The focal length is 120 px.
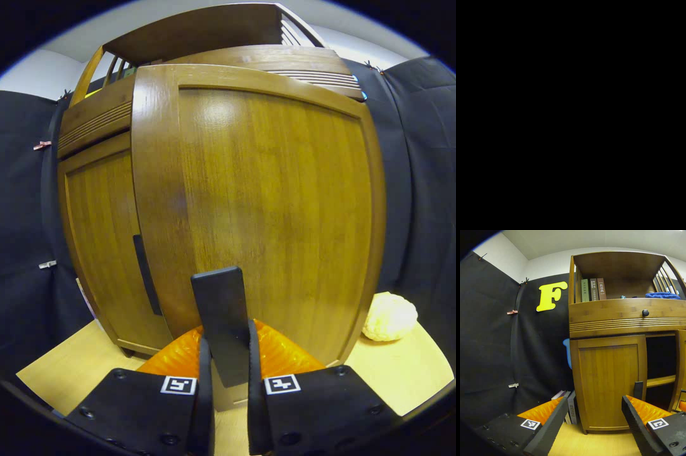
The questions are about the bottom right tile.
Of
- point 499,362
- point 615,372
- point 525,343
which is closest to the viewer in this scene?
point 615,372

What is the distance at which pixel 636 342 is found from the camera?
346 millimetres

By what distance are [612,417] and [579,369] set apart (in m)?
0.30

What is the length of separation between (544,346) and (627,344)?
0.69 m

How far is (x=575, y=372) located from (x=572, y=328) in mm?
189

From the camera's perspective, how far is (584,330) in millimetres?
403

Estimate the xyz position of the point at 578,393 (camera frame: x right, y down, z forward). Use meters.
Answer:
(0.013, 0.230, 0.412)

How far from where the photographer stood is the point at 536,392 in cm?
90.4

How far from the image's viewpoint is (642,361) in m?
0.34

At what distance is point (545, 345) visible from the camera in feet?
2.96

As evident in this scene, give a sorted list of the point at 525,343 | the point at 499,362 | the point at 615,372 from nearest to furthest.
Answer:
the point at 615,372 → the point at 499,362 → the point at 525,343

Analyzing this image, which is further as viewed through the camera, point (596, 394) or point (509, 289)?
point (509, 289)

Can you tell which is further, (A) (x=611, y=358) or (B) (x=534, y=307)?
(B) (x=534, y=307)

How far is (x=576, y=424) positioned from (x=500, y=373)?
27.40 inches

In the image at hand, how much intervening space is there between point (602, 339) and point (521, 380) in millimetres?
857

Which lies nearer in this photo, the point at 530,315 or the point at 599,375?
the point at 599,375

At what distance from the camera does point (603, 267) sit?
60.0cm

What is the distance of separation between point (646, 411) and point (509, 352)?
3.355 ft

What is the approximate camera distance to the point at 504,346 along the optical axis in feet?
2.76

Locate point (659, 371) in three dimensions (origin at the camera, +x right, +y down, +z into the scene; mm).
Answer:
(462, 180, 465)

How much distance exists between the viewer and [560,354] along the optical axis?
34.40 inches

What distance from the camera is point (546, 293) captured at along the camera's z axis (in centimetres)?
94.1

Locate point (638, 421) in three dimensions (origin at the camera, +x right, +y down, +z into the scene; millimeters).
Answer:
(53, 80, 64)
